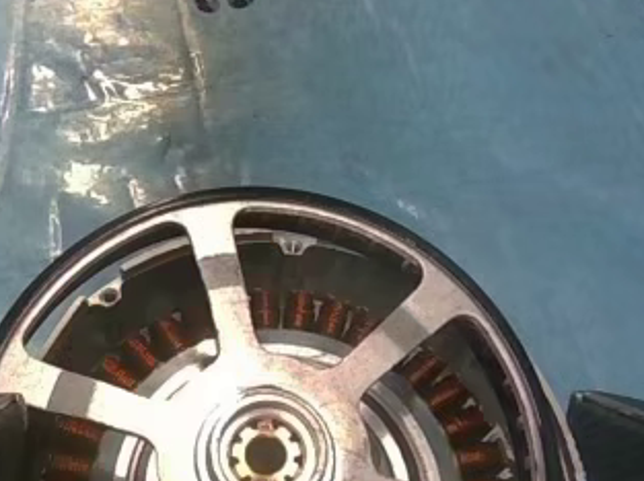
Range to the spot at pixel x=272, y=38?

About 22.3 centimeters

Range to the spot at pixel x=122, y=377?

About 12.0 centimeters

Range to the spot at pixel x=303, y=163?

About 20.1 centimeters

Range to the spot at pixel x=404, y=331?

About 12.4 centimeters

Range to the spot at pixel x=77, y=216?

About 18.7 centimeters

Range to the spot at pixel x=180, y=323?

About 12.6 centimeters

